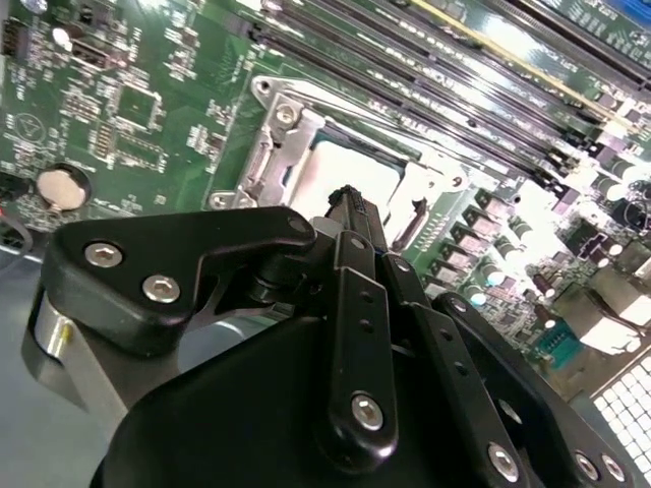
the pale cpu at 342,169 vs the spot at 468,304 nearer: The spot at 468,304.
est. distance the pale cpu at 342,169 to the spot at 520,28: 3.4 inches.
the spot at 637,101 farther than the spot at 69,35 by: 0.9 inches.
